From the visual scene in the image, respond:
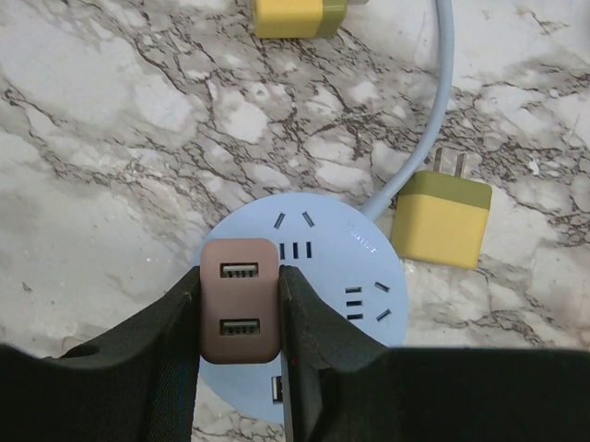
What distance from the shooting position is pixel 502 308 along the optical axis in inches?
9.43

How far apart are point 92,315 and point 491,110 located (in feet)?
0.82

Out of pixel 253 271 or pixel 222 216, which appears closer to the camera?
pixel 253 271

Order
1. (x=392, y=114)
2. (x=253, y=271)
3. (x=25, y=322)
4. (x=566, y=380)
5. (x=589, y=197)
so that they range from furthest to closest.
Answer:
(x=589, y=197)
(x=392, y=114)
(x=25, y=322)
(x=253, y=271)
(x=566, y=380)

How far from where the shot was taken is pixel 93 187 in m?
0.20

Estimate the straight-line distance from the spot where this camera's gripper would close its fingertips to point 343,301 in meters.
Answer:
0.06

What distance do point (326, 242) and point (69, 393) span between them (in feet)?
0.54

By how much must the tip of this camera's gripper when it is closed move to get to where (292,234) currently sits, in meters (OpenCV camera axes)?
(0.018, -0.014, 0.039)

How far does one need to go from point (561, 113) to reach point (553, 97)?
1.1 centimetres

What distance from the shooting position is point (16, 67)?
0.19m

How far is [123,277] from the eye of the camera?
19.7cm

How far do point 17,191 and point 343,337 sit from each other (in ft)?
0.62

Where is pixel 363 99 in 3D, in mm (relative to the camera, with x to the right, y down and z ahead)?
(38, -67, 227)

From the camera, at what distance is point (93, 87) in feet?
0.65

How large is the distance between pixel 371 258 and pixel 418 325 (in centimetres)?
6.3

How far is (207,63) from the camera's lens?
21.0cm

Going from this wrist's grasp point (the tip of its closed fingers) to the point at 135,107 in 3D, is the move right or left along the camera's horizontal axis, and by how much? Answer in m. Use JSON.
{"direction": "left", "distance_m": 0.064}

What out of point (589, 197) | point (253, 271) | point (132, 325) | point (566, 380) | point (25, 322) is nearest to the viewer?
point (566, 380)

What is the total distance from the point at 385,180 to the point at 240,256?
0.12m

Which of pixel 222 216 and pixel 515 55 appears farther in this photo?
pixel 515 55

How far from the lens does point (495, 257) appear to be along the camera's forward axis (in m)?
0.24

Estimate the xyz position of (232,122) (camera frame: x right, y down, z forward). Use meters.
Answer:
(-0.033, -0.053, 0.212)

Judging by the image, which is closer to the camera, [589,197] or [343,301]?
[343,301]

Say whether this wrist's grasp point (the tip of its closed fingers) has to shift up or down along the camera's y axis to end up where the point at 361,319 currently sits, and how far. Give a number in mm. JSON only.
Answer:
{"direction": "down", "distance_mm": 26}

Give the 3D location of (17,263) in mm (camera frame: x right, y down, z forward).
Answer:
(-138, 21, 187)

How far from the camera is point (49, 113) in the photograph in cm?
19.3

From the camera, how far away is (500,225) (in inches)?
9.49
